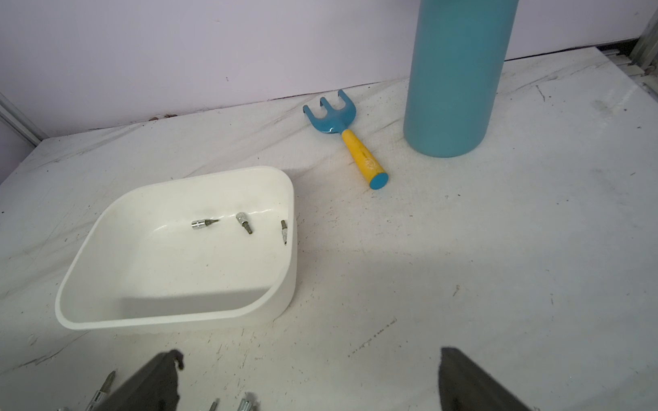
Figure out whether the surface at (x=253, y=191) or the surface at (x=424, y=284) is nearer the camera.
surface at (x=424, y=284)

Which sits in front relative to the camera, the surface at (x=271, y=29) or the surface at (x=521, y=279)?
surface at (x=521, y=279)

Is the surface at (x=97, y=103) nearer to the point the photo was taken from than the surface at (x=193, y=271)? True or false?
false

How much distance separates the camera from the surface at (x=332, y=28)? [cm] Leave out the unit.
42.8

